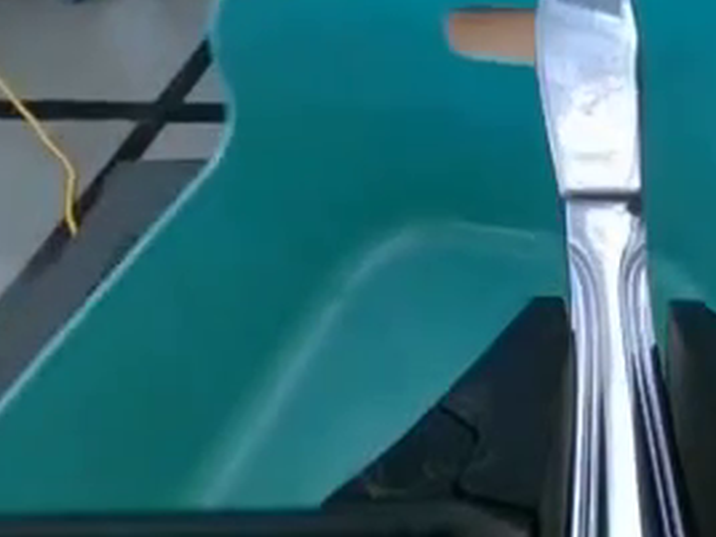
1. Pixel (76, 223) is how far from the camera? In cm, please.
189.4
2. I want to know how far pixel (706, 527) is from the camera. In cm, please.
8.1
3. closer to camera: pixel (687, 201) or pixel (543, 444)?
pixel (543, 444)
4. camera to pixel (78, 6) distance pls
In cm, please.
256.1
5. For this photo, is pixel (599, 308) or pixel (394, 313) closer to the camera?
pixel (599, 308)
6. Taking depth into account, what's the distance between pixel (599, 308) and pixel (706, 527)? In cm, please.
3.2
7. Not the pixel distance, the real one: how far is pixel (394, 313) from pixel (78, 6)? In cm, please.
249.0
